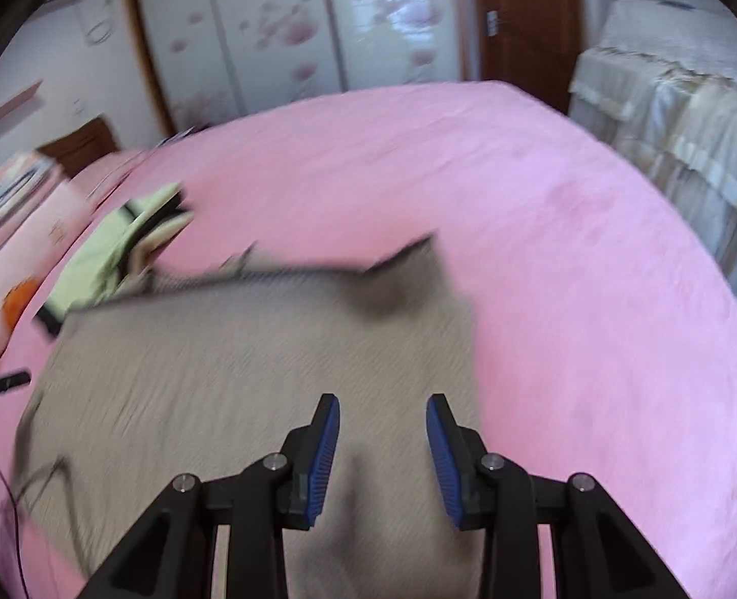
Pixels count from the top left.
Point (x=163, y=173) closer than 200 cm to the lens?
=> Yes
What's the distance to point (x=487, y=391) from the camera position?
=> Approx. 18.3 cm
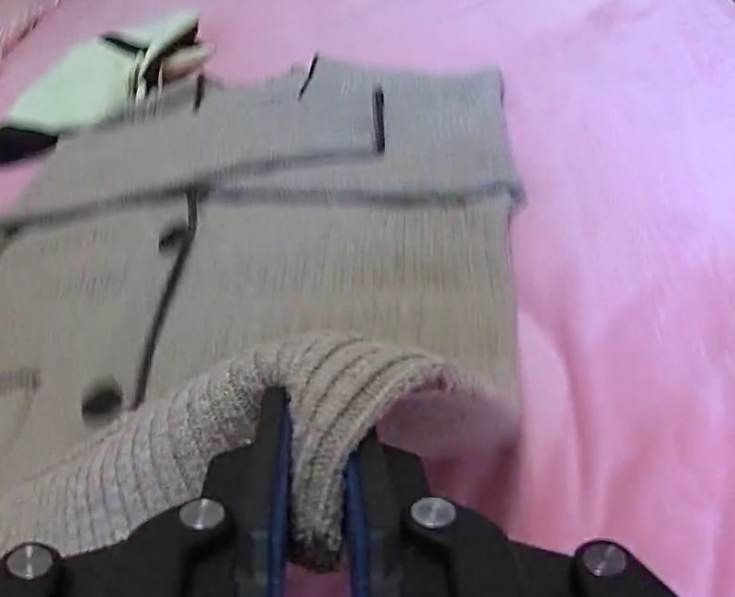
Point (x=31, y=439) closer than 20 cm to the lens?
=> No
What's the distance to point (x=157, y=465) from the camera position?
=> Approx. 13.2 cm
